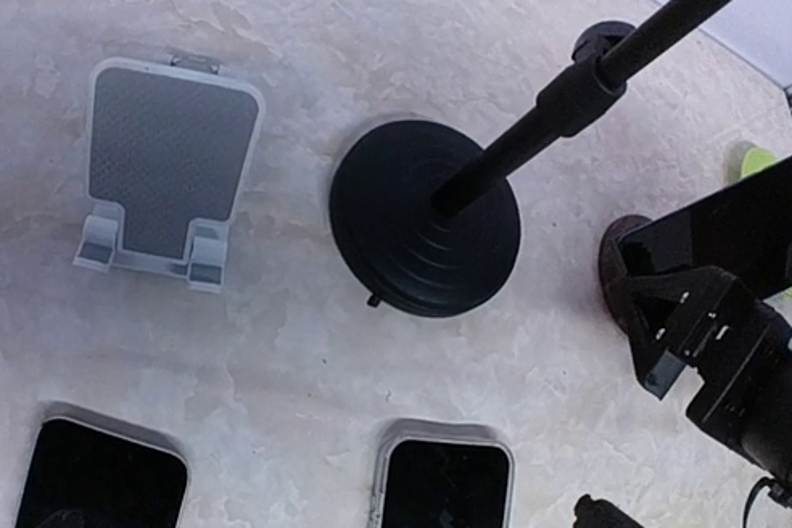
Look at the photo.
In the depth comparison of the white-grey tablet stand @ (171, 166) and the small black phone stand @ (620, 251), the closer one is the white-grey tablet stand.
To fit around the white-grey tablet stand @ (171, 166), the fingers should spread 6 cm.
